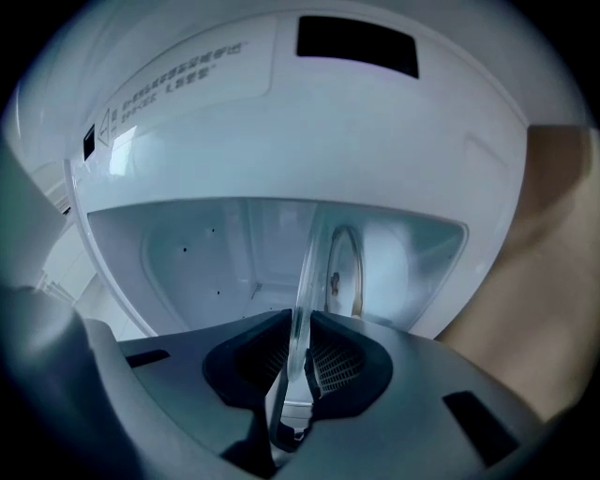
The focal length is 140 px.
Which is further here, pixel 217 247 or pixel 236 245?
pixel 236 245

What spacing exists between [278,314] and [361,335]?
57mm

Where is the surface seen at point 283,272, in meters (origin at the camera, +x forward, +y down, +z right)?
(0.367, 0.080, -0.045)

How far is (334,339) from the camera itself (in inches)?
2.93

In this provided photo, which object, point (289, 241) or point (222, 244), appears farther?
point (289, 241)

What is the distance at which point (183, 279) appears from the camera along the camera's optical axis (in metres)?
0.145

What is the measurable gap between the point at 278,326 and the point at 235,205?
230 millimetres

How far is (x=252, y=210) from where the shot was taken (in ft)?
0.934

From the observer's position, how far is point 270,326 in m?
0.079

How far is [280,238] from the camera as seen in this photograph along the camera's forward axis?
31.9 cm

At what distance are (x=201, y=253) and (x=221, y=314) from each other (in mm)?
126

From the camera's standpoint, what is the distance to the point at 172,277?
0.125 metres

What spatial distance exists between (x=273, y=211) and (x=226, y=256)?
0.422 feet

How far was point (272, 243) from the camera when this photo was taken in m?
0.325

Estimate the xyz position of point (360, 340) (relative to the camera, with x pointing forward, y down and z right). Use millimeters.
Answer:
(61, 51, 31)

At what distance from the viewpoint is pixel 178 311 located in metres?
0.121

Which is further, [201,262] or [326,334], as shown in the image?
[201,262]
